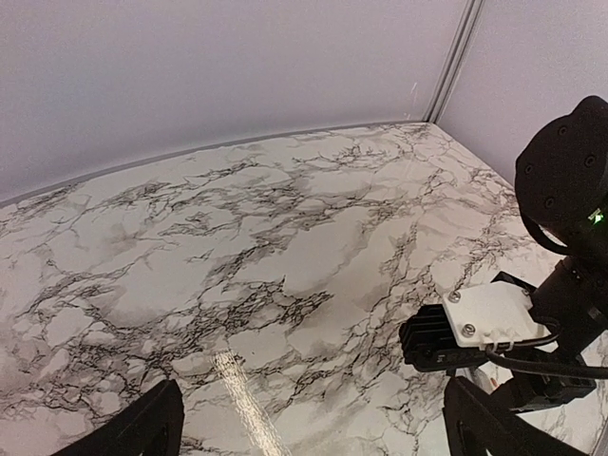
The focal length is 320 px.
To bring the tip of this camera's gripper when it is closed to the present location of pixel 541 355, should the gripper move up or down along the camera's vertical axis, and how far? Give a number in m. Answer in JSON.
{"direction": "down", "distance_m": 0.019}

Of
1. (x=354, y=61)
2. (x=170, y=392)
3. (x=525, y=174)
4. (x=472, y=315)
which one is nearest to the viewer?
(x=170, y=392)

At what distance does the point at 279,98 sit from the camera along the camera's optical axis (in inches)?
21.58

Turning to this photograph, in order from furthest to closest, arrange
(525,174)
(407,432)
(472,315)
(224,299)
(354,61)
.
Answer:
(354,61), (224,299), (407,432), (472,315), (525,174)

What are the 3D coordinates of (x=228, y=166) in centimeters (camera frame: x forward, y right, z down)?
(48.0, -12.6, -10.5)

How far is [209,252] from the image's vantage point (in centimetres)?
36.1

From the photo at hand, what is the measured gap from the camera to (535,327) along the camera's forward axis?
156 millimetres

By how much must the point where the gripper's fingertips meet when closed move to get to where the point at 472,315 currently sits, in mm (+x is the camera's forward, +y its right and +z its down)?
(62, 87, -9)

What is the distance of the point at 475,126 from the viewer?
716mm

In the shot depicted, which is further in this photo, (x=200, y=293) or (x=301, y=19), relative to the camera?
(x=301, y=19)

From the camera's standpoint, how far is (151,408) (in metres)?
0.07

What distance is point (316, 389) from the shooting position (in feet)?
0.90

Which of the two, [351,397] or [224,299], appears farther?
[224,299]

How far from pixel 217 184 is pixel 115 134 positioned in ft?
0.63

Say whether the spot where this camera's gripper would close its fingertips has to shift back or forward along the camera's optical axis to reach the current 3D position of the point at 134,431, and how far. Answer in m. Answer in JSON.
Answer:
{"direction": "back", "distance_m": 0.030}

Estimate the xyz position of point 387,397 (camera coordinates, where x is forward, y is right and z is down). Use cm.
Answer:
(27.7, 7.5, 15.7)

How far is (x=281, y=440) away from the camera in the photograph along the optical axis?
235 mm

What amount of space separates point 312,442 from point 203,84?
1.643 feet

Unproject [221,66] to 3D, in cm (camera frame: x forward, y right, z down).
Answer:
(44.7, -13.9, -26.6)

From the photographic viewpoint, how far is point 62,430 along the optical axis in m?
0.19

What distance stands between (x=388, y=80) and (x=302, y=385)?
0.64m

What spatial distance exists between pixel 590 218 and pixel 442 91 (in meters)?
0.79

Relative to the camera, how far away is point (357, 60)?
1.878 ft

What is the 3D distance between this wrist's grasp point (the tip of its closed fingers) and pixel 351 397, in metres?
0.21

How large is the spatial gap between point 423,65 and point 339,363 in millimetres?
694

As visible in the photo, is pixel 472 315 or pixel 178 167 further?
pixel 178 167

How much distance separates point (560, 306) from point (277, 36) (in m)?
0.52
